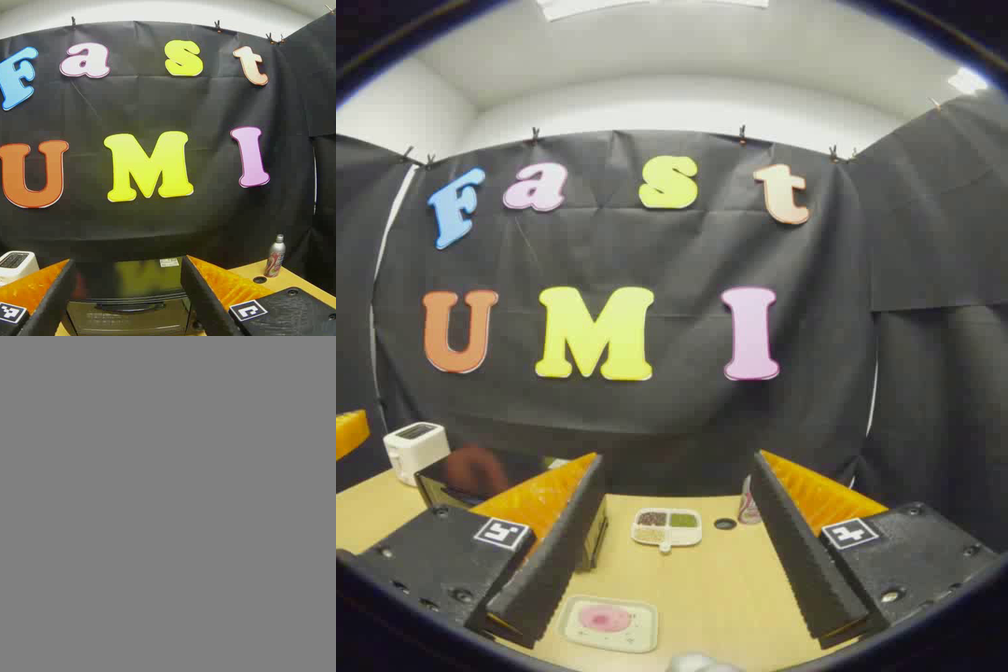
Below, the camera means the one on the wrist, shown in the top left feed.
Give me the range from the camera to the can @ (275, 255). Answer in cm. 56.5 cm
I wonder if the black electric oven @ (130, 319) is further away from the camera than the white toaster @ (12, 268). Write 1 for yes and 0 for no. 0
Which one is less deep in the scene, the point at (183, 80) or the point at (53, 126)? the point at (53, 126)
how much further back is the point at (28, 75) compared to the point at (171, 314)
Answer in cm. 36.4 cm
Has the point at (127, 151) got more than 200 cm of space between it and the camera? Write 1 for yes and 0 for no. 0
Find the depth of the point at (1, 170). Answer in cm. 61.7 cm
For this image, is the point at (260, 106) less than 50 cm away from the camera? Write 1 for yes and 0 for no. 0
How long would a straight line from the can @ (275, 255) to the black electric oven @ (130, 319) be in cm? 49.8 cm
